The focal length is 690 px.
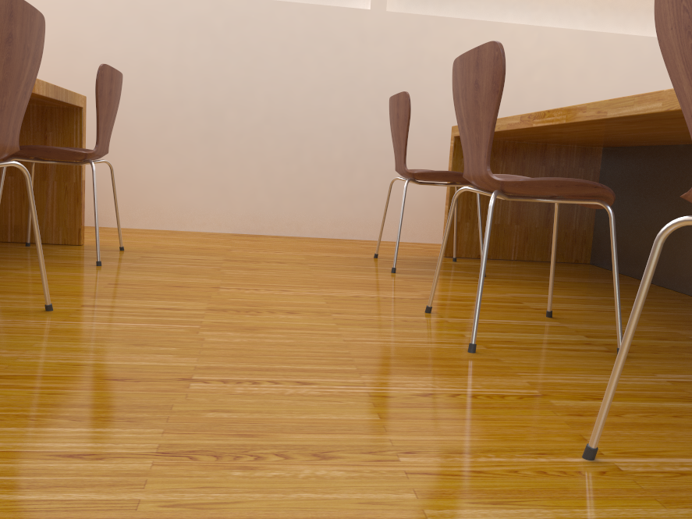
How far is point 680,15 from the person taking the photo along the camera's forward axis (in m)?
0.84

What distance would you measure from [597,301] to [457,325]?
74cm

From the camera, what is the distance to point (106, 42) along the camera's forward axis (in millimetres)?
3463

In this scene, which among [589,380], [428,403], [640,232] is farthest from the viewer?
[640,232]

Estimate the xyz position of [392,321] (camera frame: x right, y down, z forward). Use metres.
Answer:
(0.12, 0.16, 1.81)

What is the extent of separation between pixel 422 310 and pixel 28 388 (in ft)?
3.68

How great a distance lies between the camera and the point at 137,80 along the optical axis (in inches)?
138

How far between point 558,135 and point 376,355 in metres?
1.48

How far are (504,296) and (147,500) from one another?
1.67 m

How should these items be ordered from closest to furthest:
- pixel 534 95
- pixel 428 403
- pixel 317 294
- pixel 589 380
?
1. pixel 428 403
2. pixel 589 380
3. pixel 317 294
4. pixel 534 95

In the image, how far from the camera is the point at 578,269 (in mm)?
3103

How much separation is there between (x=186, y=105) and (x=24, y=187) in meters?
1.03

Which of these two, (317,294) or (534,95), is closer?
(317,294)

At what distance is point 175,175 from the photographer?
3.60 meters

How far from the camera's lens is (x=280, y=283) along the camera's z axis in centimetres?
227

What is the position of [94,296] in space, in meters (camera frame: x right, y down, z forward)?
(-0.68, 0.10, 1.88)

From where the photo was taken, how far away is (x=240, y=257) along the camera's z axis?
2818 mm

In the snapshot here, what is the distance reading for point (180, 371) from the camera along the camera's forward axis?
129 cm

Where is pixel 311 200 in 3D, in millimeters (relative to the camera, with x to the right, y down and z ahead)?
(-183, -317, 3703)

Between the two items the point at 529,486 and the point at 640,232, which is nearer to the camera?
the point at 529,486

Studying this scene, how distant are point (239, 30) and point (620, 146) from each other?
1942mm

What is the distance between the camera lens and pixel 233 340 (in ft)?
5.00
